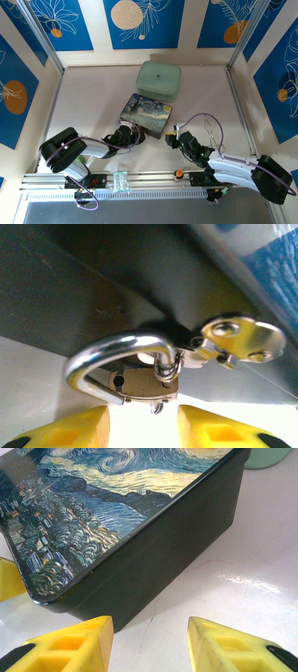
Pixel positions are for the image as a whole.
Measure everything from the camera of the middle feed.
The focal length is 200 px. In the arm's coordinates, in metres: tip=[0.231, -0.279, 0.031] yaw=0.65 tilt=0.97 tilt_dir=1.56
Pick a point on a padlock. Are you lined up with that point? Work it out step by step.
Padlock: at (144, 385)
Going straight down, the gripper lands at: (117, 412)
Offset right in the picture ~ 0.000 m
Offset up in the picture ~ 0.014 m
Picture right, in the arm's axes = (cos(yaw), sin(yaw)) = (cos(0.65), sin(0.65)) = (0.796, 0.605)
Picture up, in the arm's axes = (-sin(yaw), cos(yaw)) = (-0.605, 0.796)
Move = offset right * picture right + offset up * picture up = 0.000 * (0.796, 0.605) + 0.014 * (-0.605, 0.796) = (-0.008, 0.011) m
Target = tip + move = (0.231, -0.279) + (-0.008, 0.011) = (0.223, -0.268) m
Length of the move = sqrt((-0.008)**2 + 0.011**2) = 0.014 m
Lined up (within 0.02 m)? 0.014 < 0.02, so yes
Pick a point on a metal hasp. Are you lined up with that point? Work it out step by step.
Metal hasp: at (243, 340)
Going straight down, the gripper lands at: (117, 412)
Offset right in the picture ~ -0.008 m (measured parallel to the ground, though from here the point appears right of the landing spot)
Offset up in the picture ~ 0.024 m
Picture right, in the arm's axes = (cos(yaw), sin(yaw)) = (cos(0.65), sin(0.65)) = (0.796, 0.605)
Picture up, in the arm's axes = (-sin(yaw), cos(yaw)) = (-0.605, 0.796)
Move = offset right * picture right + offset up * picture up = -0.008 * (0.796, 0.605) + 0.024 * (-0.605, 0.796) = (-0.021, 0.014) m
Target = tip + move = (0.231, -0.279) + (-0.021, 0.014) = (0.210, -0.265) m
Length of the move = sqrt((-0.021)**2 + 0.014**2) = 0.025 m
Lined up (within 0.02 m)? 0.025 >= 0.02, so no
